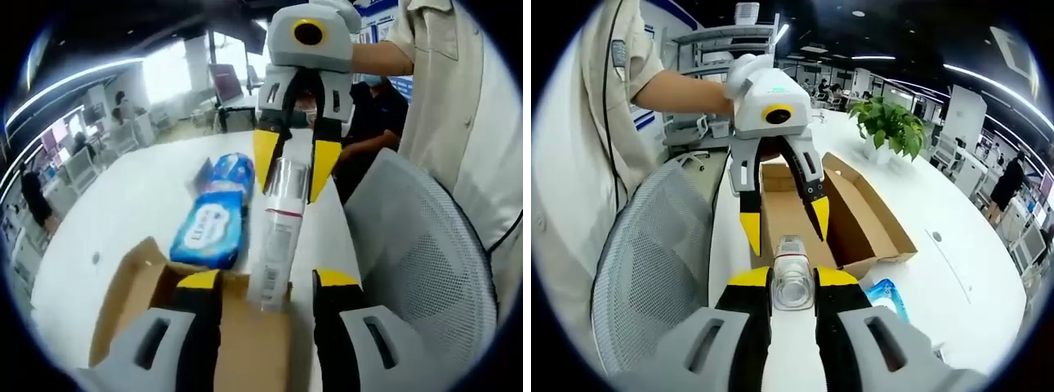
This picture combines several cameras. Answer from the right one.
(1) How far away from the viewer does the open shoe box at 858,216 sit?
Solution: Roughly 31 centimeters
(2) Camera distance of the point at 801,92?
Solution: Roughly 13 centimeters
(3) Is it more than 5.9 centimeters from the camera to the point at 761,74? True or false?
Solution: True
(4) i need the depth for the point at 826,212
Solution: Roughly 19 centimeters
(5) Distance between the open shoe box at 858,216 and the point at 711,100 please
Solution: Roughly 33 centimeters
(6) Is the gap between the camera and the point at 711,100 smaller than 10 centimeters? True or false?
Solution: False
